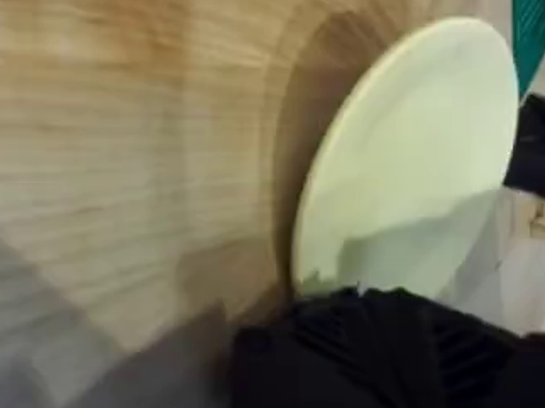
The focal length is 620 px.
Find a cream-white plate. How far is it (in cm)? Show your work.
Pixel: (408, 171)
Edges: (364, 286), (466, 19)
Apparent size = √((466 − 364)² + (286 − 19)²) = 286 px
Actual size ≈ 8.6 cm
Depth = focal length × actual size / apparent size = 620 × 8.6 / 286 = 18.6 cm
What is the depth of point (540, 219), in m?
0.557
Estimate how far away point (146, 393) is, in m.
0.142
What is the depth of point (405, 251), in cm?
20.8
